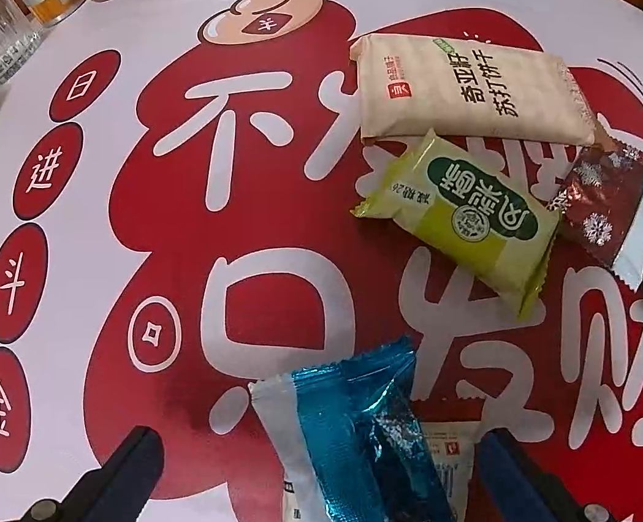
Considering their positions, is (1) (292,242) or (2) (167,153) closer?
(1) (292,242)

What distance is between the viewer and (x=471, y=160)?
0.13 meters

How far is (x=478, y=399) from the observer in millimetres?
119

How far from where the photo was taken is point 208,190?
153 millimetres

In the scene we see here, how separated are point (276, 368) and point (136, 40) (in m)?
0.23

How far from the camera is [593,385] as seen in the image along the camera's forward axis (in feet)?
0.38

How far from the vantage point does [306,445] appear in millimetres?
89

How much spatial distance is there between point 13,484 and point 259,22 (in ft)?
0.94

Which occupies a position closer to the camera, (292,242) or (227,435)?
(227,435)

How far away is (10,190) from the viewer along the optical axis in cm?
17.1

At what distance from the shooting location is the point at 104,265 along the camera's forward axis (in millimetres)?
146

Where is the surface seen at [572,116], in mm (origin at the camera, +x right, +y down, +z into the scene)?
(120, -76, 145)

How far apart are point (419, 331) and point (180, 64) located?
189mm

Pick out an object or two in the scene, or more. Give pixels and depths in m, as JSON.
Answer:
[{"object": "blue pack", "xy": [374, 480], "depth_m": 0.084}]

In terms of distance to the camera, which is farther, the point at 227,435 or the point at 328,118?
the point at 328,118

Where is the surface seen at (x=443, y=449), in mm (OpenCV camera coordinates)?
(43, 64, 114)

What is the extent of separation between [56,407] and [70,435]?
0.01 m

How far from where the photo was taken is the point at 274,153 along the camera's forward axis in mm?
157
